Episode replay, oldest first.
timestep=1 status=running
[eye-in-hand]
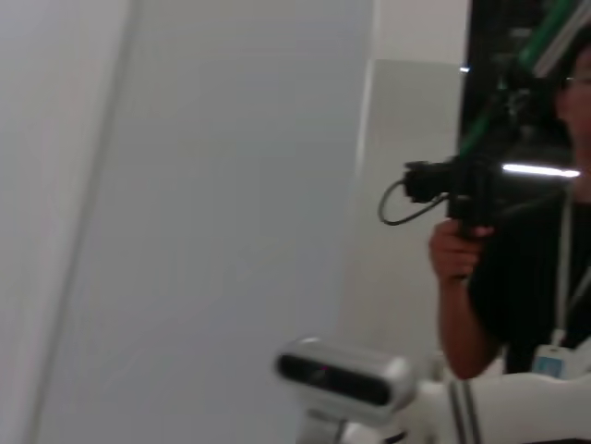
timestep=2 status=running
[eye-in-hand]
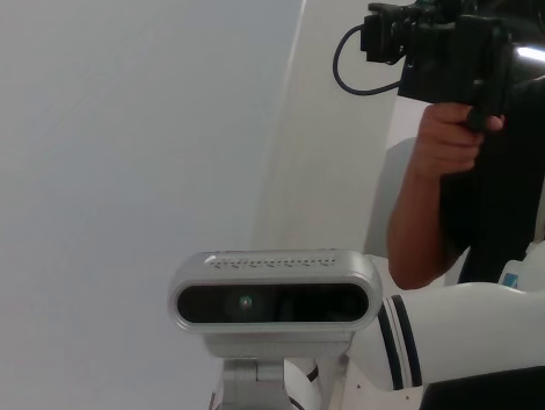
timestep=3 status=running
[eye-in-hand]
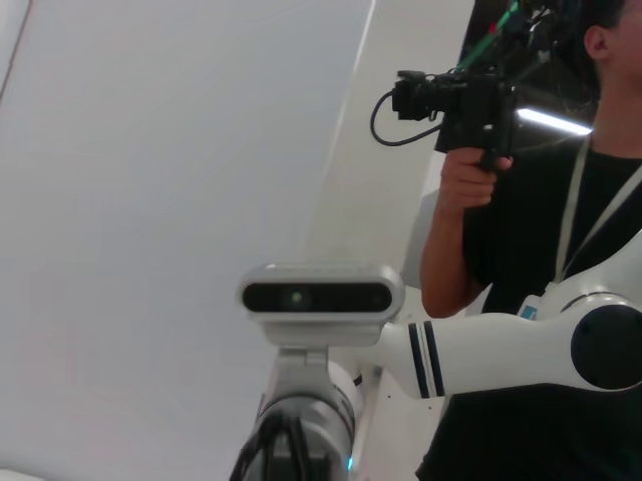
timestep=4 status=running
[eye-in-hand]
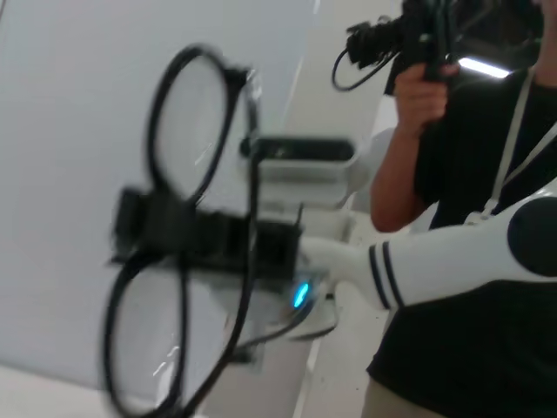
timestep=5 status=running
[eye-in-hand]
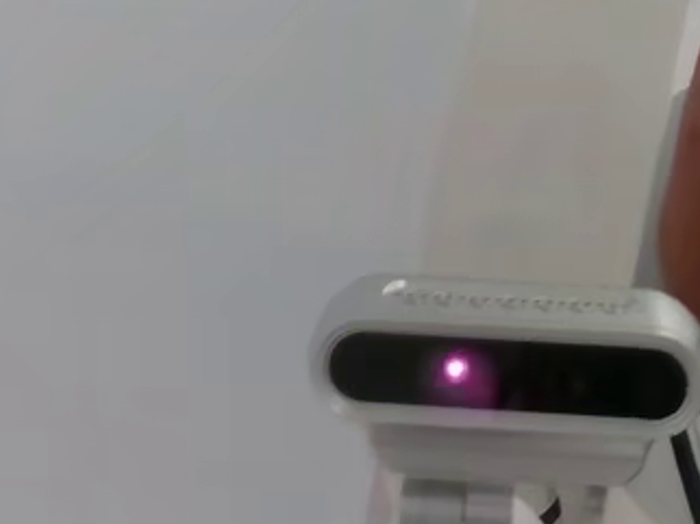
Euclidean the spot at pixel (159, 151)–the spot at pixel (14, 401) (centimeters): 15
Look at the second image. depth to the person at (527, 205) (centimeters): 82
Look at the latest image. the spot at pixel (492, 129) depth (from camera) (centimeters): 141
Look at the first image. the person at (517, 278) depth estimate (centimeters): 86
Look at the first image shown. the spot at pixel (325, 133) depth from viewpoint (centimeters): 81
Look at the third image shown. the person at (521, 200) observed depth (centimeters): 82
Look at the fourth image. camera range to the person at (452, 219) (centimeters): 80
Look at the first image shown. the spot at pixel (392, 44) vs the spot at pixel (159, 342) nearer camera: spot at pixel (159, 342)
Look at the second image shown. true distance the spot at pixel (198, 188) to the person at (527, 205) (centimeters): 38
